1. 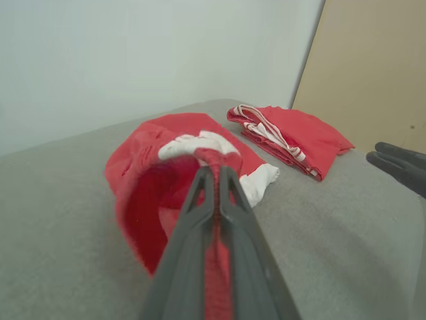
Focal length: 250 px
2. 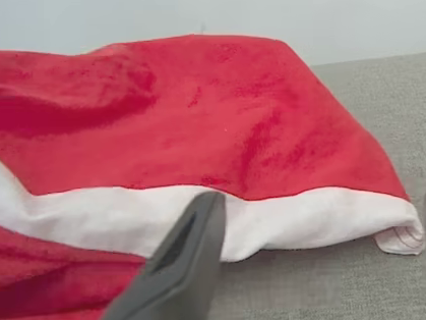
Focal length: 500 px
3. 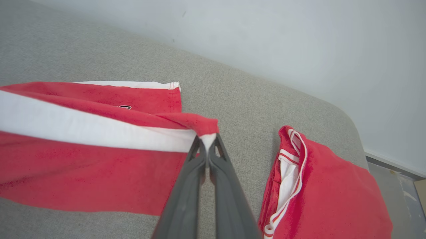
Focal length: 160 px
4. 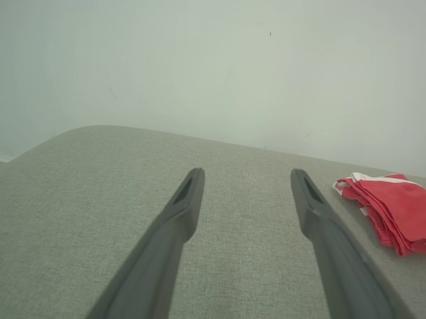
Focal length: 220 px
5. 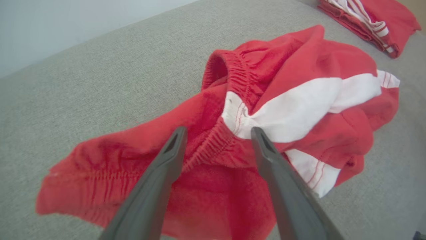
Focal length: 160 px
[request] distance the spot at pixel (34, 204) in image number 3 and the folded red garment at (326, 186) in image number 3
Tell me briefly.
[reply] Close to 368 mm.
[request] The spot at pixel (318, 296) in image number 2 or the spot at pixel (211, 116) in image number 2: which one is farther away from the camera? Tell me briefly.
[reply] My answer is the spot at pixel (211, 116) in image number 2.
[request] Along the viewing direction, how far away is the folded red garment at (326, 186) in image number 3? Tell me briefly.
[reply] Around 224 mm.
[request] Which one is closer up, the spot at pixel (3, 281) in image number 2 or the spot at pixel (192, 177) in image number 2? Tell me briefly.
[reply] Pretty sure it's the spot at pixel (3, 281) in image number 2.
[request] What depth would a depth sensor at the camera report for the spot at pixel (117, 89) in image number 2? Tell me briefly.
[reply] It's 277 mm away.
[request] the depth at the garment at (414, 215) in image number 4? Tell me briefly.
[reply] 232 mm, roughly.
